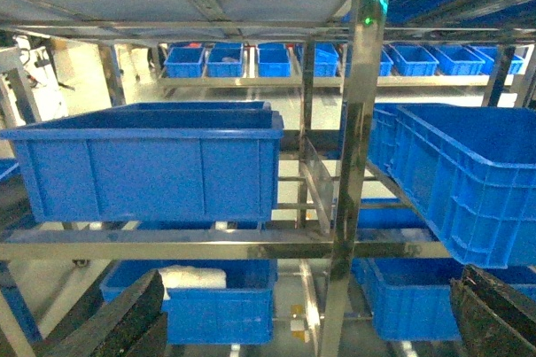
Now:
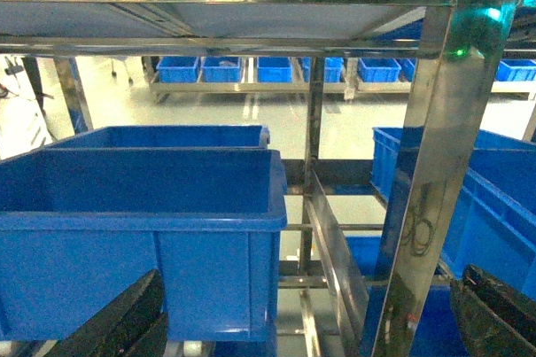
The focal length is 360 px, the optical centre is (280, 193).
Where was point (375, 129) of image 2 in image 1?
hidden
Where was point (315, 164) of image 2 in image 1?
[308, 133]
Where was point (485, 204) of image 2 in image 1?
[416, 132]
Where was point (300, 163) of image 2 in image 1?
[296, 133]
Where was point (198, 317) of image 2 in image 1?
[224, 202]
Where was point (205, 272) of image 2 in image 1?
[230, 168]
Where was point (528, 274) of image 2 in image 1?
[435, 166]
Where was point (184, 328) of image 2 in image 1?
[215, 211]
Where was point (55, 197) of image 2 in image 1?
hidden
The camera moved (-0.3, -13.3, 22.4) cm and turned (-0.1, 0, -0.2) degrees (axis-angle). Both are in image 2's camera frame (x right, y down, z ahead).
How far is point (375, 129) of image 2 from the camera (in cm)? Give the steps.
Same point in image 1: hidden, so can't triangulate
Depth by eye ≈ 103.0 cm
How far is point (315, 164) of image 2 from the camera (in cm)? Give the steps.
Same point in image 1: (308, 133)
Lens distortion: small
With the camera's turn undone = (308, 133) rotated by (0.1, 0, 0.2) degrees = (308, 132)
Shift in y = 132 − 164 = -32 px
Pixels from centre = 132 − 193 = -61 px
Depth = (focal length × move down − pixels from centre × move ahead) ÷ shift = (360 × (-13.3) − (-61) × 22.4) ÷ (-32) = (-4788 − (-1366.4)) ÷ (-32) = -3421.6 ÷ (-32) = 106.9 cm
